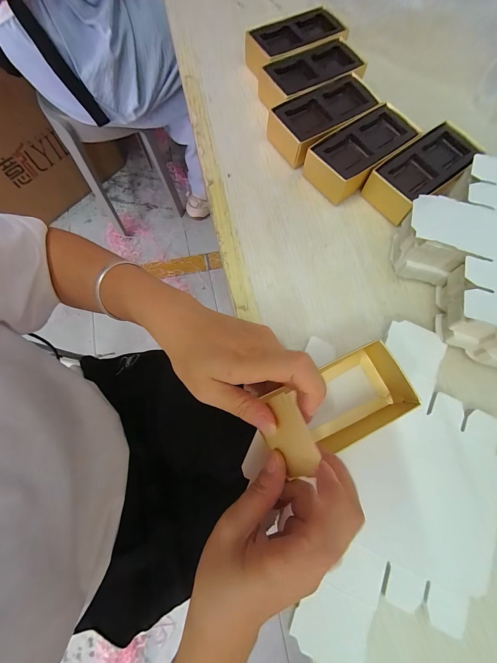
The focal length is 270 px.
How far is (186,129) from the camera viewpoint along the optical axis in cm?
78.8

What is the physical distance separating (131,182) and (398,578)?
1402 mm

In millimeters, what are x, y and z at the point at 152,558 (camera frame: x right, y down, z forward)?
(-110, 258, 306)

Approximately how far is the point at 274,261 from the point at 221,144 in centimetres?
16.2

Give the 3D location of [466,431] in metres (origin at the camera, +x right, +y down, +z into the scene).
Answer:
(0.181, 0.083, 0.224)

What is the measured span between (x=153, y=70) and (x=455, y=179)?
0.699 m

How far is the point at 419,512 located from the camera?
209 millimetres

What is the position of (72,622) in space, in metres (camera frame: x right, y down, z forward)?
(-0.153, 0.253, 0.233)

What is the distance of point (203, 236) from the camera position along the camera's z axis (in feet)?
3.560

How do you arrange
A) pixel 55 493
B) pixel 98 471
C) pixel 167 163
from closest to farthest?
pixel 55 493, pixel 98 471, pixel 167 163

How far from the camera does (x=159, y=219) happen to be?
3.713 ft

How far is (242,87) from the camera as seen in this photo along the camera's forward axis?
32.9cm

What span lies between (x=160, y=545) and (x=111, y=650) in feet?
2.644

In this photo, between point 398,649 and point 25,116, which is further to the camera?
point 25,116

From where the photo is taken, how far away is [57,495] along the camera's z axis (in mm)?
230

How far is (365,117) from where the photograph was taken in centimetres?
28.4

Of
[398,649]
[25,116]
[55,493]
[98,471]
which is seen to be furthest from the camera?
[25,116]

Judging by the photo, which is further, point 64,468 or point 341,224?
point 341,224

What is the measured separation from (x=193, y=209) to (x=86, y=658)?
1431 millimetres

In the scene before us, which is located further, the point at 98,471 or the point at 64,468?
the point at 98,471

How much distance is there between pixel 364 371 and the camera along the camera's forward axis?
23.3 cm

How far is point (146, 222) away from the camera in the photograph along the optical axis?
45.05 inches

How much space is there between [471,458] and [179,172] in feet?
4.323
